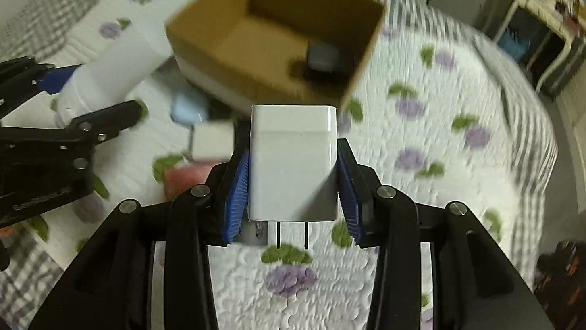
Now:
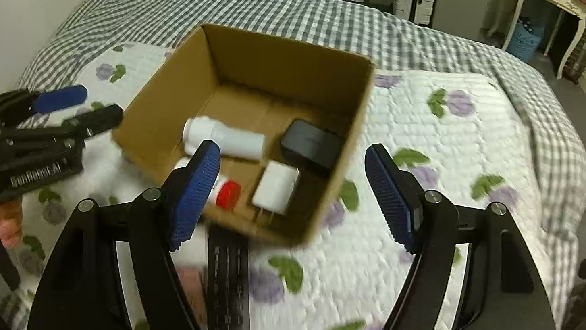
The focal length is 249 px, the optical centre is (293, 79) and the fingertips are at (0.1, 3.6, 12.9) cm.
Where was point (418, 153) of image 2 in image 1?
[409, 88]
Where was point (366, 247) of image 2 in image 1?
[368, 153]
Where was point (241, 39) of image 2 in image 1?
out of view
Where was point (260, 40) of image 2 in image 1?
out of view
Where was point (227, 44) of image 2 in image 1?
out of view
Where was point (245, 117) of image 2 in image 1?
[271, 41]
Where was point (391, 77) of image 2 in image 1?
[392, 30]
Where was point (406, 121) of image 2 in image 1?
[401, 64]
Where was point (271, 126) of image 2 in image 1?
[293, 50]
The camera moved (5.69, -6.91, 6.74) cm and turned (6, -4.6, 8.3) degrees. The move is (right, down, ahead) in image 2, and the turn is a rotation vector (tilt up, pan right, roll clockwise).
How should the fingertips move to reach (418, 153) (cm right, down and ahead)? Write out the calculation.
Match in image 1: (409, 88)
Lens distortion: too large to triangulate
Depth ≈ 27.1 cm
Right of the camera ≈ 15.5 cm
Down from the camera ≈ 9.1 cm
Offset = (right, down, depth) - fingertips = (15.5, 9.1, 27.1) - (0.1, 3.6, 12.9) = (15.4, 5.5, 14.2) cm
If I closed now, would that point be between the fingertips? no
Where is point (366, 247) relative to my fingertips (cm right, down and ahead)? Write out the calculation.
Match in image 1: (368, 153)
Lens distortion: too large to triangulate
Depth ≈ 20.9 cm
Right of the camera ≈ 7.6 cm
Down from the camera ≈ 17.6 cm
Offset = (right, down, depth) - fingertips = (7.6, 17.6, 20.9) - (0.1, 3.6, 12.9) = (7.5, 14.0, 8.0) cm
If I closed now, would that point be between the fingertips? no
